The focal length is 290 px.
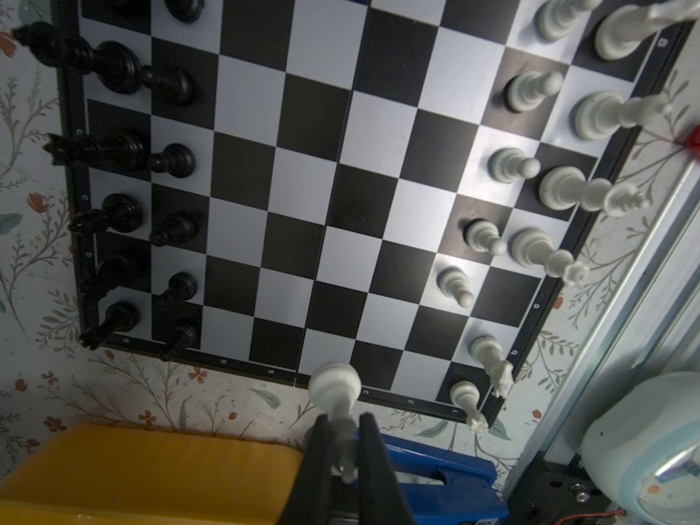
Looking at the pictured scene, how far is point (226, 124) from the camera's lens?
0.147 m

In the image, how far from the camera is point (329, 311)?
181 millimetres

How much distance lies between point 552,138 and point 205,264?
195 mm

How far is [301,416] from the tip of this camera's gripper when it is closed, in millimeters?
152

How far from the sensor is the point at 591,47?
136 millimetres

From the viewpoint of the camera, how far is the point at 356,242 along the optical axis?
0.546ft

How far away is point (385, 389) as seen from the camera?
20.0 centimetres

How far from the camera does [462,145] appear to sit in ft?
0.490

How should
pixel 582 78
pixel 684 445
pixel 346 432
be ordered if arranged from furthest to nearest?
pixel 684 445 > pixel 582 78 > pixel 346 432

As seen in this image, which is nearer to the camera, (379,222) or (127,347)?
(379,222)

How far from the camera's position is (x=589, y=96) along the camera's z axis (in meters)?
0.142

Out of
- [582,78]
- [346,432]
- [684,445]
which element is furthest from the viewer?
[684,445]

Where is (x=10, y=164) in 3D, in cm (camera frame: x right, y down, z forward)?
(-20.1, -5.4, 16.9)

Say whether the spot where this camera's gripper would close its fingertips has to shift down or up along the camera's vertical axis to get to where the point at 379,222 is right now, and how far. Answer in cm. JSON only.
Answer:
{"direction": "up", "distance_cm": 7.1}

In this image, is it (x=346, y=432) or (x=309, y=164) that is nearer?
(x=346, y=432)

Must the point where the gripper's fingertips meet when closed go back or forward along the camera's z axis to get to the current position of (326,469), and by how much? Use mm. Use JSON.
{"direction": "back", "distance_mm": 23}

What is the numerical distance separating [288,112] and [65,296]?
0.639 ft

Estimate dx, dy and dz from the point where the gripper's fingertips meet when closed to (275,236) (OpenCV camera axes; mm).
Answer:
(-39, -65, 72)

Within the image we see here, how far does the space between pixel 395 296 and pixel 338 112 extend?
0.325 feet

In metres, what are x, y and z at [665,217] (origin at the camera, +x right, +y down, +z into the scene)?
(0.186, -0.025, 0.178)

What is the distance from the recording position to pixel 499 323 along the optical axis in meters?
0.182

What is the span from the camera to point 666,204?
17.6 cm

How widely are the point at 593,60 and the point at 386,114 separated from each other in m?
0.095

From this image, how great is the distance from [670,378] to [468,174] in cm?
19.3

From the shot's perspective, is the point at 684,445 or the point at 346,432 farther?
the point at 684,445

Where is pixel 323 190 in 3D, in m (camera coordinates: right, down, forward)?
(-0.014, -0.036, 0.157)

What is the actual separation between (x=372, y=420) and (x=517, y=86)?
0.481 ft
